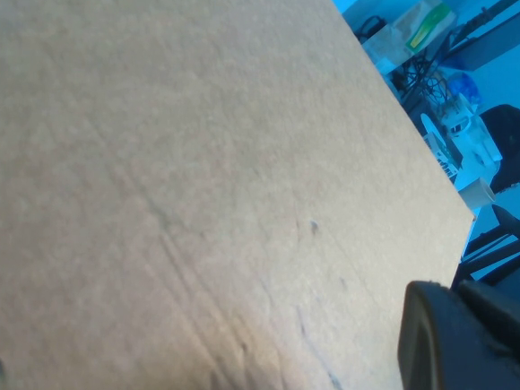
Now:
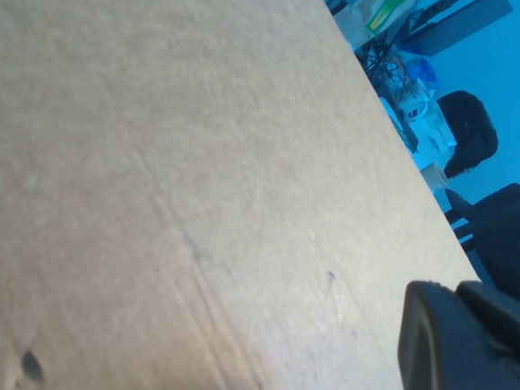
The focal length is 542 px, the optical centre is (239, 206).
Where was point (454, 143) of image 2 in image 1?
[499, 157]
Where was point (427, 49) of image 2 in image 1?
[468, 64]
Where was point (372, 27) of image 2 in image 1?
[412, 45]
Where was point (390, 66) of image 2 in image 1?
[431, 82]
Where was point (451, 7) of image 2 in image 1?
[492, 21]
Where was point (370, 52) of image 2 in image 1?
[410, 69]
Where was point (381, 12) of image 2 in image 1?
[421, 29]
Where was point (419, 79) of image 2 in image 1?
[461, 94]
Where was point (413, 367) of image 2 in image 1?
on the gripper
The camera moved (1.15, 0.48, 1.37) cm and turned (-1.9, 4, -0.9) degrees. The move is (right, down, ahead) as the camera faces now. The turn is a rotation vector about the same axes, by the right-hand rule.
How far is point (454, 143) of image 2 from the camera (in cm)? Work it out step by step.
Same point in image 1: (499, 157)
Lens distortion: small
Corrected for the turn = (499, 157) rotated by (1.9, -4, 0.9) degrees = (456, 144)
Shift in x = 456 - 454 = 2 px, too small to triangulate
Depth by eye: about 240.0 cm
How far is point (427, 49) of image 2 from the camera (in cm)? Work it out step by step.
Same point in image 1: (468, 64)
Lens distortion: small
Corrected for the turn = (468, 64) rotated by (1.9, -4, 0.9) degrees = (429, 52)
Shift in y = 52 - 49 = 3 px, too small to triangulate
Depth by eye: about 225.4 cm
